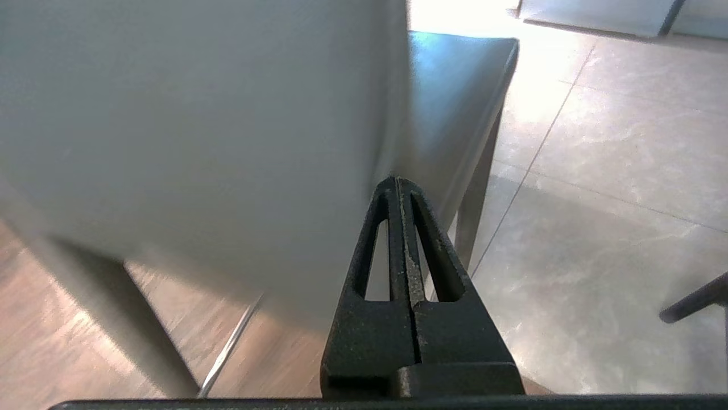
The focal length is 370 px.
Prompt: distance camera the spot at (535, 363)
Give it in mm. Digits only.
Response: 734

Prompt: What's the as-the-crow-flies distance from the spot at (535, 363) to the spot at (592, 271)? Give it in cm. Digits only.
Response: 29.0

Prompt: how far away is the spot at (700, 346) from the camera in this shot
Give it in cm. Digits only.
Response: 73.7

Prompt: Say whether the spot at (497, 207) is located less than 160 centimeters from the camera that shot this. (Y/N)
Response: Y

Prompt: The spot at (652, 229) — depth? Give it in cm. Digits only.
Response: 94.4

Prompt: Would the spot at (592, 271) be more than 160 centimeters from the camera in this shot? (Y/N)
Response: N

